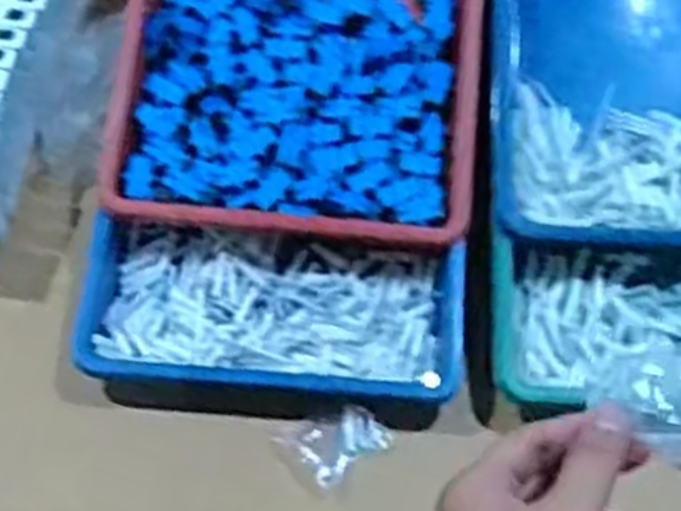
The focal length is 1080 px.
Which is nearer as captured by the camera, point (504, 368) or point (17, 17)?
point (504, 368)

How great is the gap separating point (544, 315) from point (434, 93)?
0.538 feet

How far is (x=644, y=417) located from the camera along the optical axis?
0.508 metres

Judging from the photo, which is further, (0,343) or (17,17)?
(17,17)

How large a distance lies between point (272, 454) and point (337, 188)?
6.95 inches

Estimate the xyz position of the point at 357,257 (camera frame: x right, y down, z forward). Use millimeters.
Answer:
(11, 1, 718)

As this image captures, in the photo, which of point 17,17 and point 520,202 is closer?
point 520,202

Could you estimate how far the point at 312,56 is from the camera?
733 mm

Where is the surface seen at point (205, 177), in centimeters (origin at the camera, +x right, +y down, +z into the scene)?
(-8.8, -5.1, 69.8)

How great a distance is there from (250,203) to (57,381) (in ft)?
0.550

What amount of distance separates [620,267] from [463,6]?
203 mm

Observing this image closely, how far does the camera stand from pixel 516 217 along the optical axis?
2.272 feet

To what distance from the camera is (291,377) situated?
664 mm

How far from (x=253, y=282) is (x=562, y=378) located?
0.205m

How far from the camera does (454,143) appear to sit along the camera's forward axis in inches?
27.42

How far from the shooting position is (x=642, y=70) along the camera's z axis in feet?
2.480

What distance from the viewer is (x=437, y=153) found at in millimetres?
716

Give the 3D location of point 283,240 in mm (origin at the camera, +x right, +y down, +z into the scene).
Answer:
(-38, -10, 718)

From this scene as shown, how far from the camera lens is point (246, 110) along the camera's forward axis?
0.717 m

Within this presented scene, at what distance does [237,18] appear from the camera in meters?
0.741

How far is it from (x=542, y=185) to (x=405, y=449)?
0.644 feet
